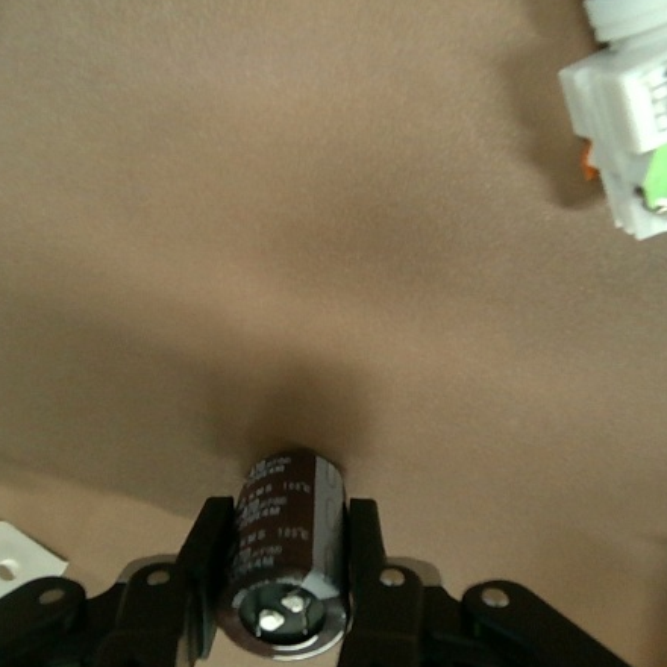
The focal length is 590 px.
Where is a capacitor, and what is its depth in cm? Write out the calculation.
Position in the image: (287, 551)
Opposite edges: (279, 454), (287, 660)
Size in the image = √((287 − 279)² + (660 − 454)²) = 206 px
True size ≈ 4.8 cm
Depth = focal length × true size ÷ size in the image = 590 × 4.8 ÷ 206 = 13.7 cm
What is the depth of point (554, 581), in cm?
18.0
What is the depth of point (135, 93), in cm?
12.1
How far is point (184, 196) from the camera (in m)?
0.130
